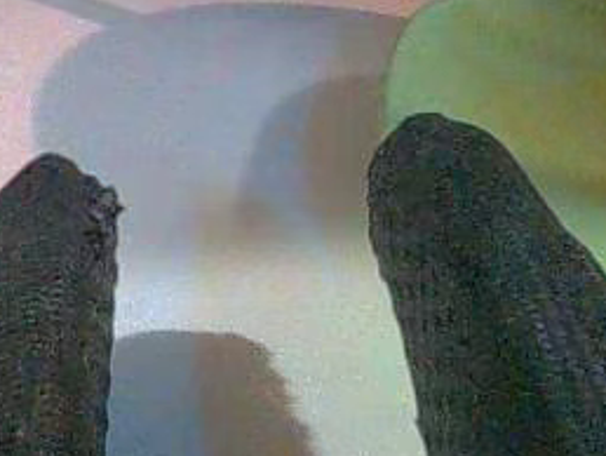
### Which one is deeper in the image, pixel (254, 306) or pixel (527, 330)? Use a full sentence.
Of pixel (527, 330) and pixel (254, 306), the one sitting further away is pixel (254, 306).

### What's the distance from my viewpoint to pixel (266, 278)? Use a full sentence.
Looking through the camera, pixel (266, 278) is about 143 mm away.

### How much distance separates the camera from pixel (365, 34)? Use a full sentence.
Along the camera's viewing axis, pixel (365, 34) is 238 mm out.

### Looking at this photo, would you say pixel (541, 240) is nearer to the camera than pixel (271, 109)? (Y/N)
Y

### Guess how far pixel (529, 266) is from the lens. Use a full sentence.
In this image, the depth of pixel (529, 266) is roughly 75 mm.

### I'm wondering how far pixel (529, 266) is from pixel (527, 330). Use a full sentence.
The estimated distance from pixel (529, 266) to pixel (527, 330) is 6 mm.

